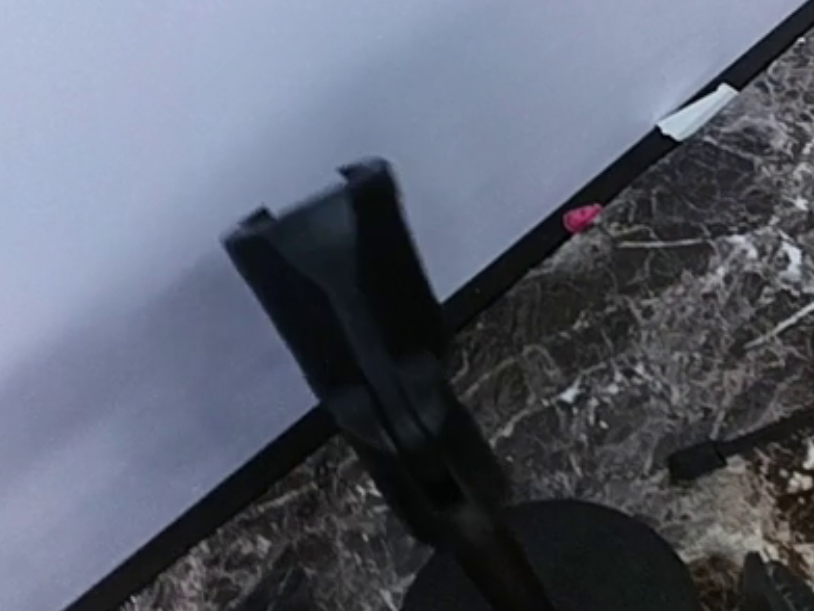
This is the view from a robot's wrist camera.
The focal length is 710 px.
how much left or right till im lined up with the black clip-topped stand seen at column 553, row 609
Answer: Right by 0.4 inches.
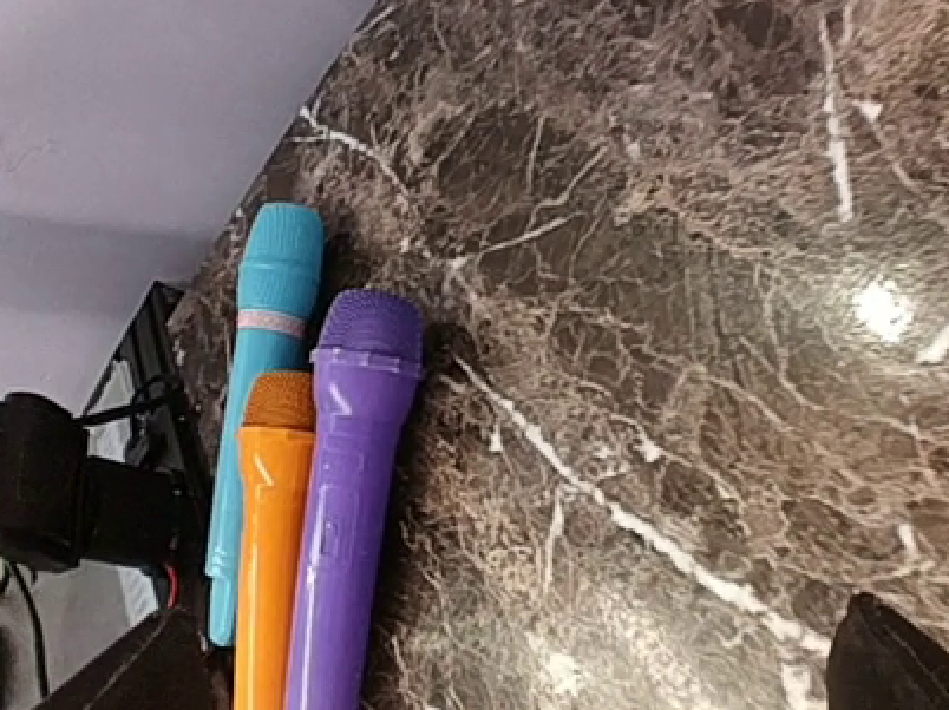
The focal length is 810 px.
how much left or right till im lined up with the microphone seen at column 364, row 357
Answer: Left by 2.5 inches.
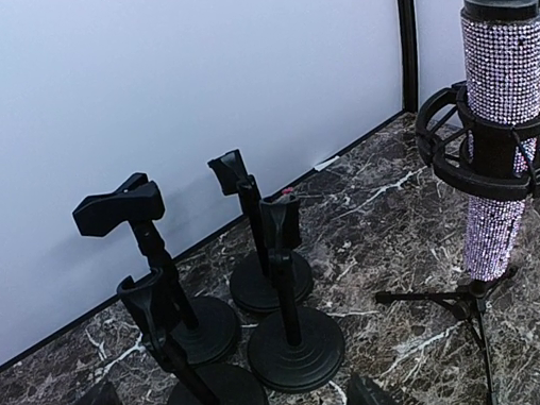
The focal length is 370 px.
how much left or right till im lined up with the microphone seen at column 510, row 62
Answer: Right by 5.6 inches.
